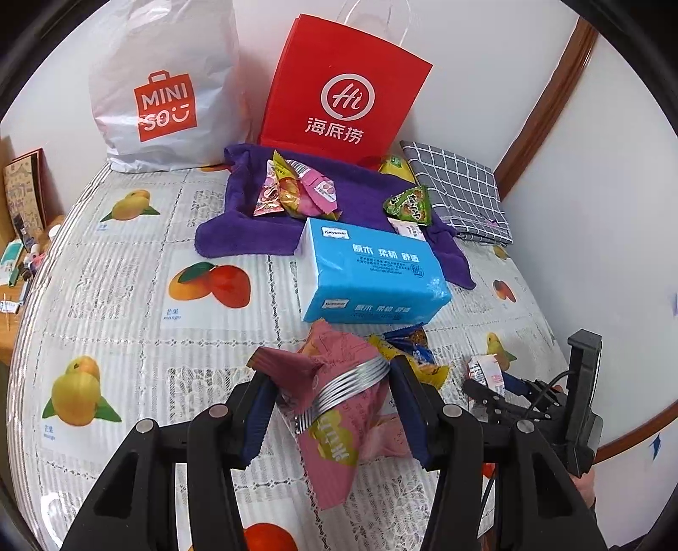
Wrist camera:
more distant of the spot at pixel (473, 321) / the purple towel at (254, 229): spot at pixel (473, 321)
distance camera to the pink snack packet at (334, 428) (centimeters): 7.9
distance camera to the green packet at (409, 206) (centimeters): 39.6
camera-to-red paper bag at (343, 98) distance (centimeters): 31.6
camera range to the blue tissue pack at (368, 276) (centimeters): 22.8
point-to-point distance the blue tissue pack at (368, 276)–the green packet at (409, 206) (centimeters): 23.0
measured depth of the spot at pixel (333, 223) (centimeters): 25.5
